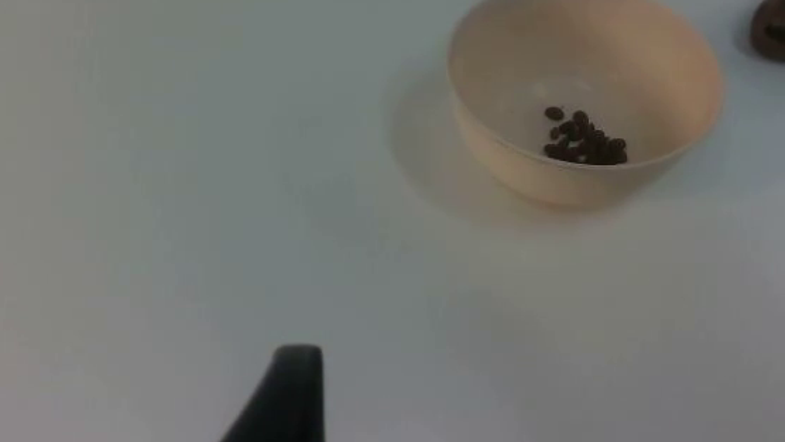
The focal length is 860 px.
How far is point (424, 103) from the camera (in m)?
0.54
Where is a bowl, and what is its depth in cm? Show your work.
Position in the image: (585, 91)
Opposite edges: (475, 155), (672, 13)
Apparent span = sqrt((672 - 475)**2 + (155 - 13)**2) = 243 px
True span ~ 14.0 cm
Distance = focal length * true span / apparent span = 860 * 14.0 / 243 = 49.5 cm
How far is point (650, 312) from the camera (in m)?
0.44
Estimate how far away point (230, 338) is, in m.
0.43
